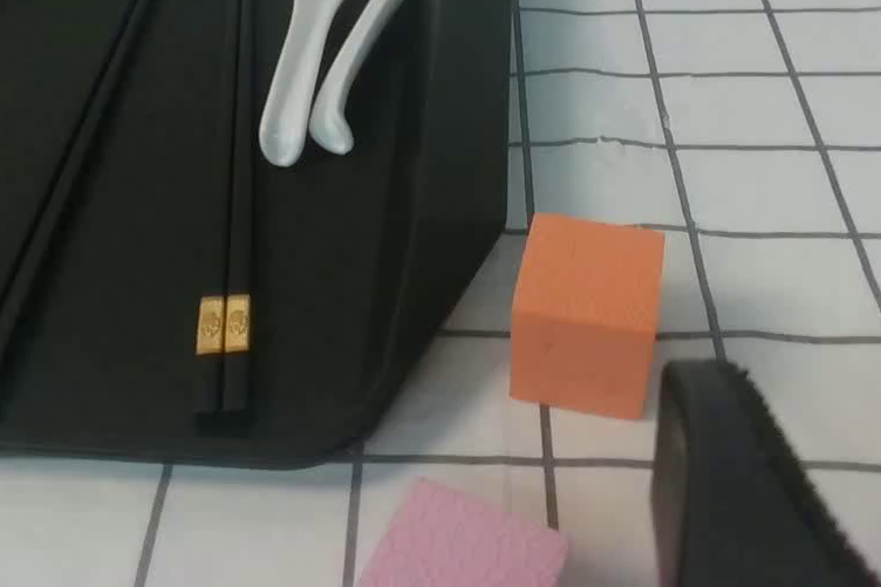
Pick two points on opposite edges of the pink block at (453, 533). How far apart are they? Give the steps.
True span ≈ 3.7 cm
Edges: (384, 533), (561, 533)
Span in pixels = 561 - 384 = 177 px
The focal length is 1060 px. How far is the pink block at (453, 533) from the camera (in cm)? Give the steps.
Distance from the camera = focal length * true span / span in pixels = 1060 * 3.7 / 177 = 22.2 cm
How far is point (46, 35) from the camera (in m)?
0.427
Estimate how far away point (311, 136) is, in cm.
36.6
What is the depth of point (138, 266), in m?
0.328
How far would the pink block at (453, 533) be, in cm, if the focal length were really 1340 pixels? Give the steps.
Distance from the camera = focal length * true span / span in pixels = 1340 * 3.7 / 177 = 28.0 cm
